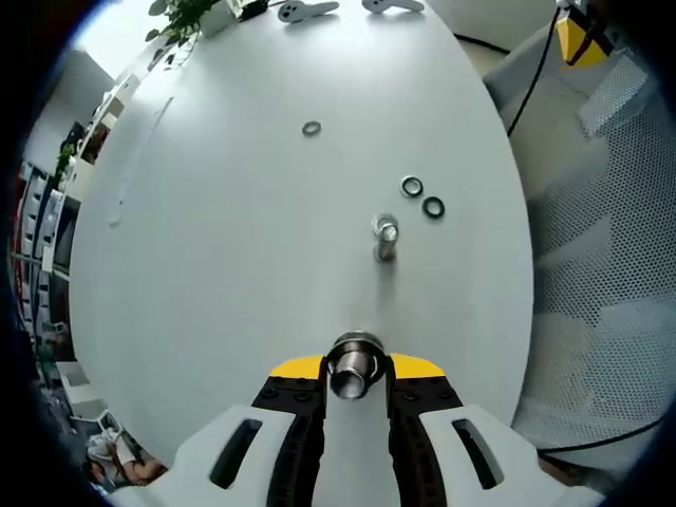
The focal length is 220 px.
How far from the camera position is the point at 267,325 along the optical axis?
0.169 m

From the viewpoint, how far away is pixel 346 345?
0.122 m

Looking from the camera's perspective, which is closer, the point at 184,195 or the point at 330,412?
the point at 330,412

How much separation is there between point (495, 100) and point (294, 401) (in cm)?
35.0

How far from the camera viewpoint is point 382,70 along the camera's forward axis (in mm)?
202

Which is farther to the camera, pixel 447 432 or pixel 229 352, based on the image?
pixel 229 352

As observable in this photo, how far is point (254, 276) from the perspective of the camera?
0.578 feet

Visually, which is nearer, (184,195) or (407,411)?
(407,411)

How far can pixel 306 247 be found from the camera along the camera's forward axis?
17.5 centimetres

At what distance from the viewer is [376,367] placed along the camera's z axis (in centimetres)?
11.8

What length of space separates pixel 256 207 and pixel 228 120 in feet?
0.490

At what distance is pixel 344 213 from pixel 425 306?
0.313ft

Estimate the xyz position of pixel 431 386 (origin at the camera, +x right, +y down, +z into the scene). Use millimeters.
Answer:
(31, 50, 73)

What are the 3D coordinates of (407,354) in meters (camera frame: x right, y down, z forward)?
(0.042, 0.073, 0.155)

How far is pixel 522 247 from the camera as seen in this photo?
0.156 m

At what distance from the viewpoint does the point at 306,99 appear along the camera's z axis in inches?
7.99

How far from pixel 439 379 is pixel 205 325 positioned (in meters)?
0.204

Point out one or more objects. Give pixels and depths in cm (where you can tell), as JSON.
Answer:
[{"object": "bolt", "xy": [385, 237]}, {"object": "short metal threaded stud", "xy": [356, 364], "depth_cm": 10.2}, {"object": "white table", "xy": [232, 243], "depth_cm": 18.3}]
